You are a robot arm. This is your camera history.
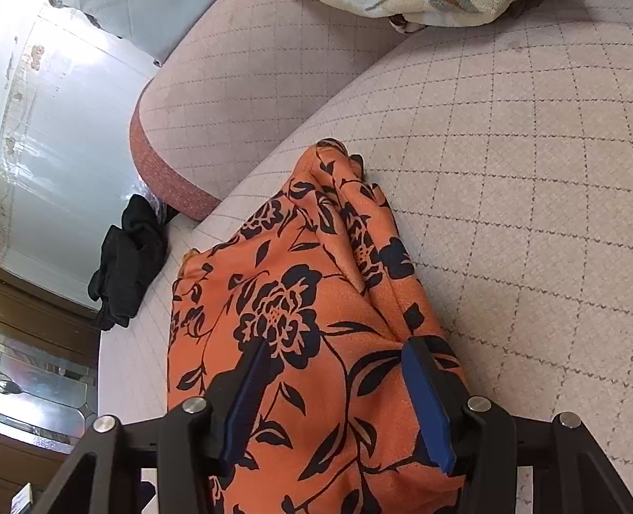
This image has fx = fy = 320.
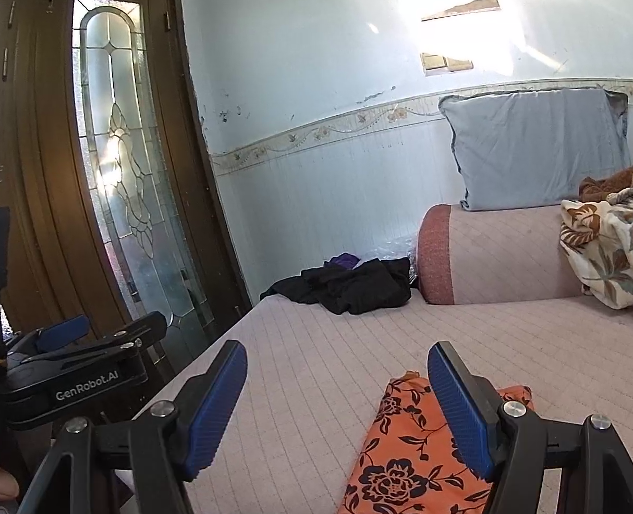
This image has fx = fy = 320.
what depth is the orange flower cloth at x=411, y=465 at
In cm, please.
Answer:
31.7 cm
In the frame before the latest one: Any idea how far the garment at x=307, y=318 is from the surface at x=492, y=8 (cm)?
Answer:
26.7 cm
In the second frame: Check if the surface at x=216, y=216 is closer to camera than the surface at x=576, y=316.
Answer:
no
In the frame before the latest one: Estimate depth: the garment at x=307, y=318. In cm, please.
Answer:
15.8 cm
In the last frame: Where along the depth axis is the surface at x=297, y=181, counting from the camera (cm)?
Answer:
121.2 cm
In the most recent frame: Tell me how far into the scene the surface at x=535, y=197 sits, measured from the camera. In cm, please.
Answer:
73.3 cm
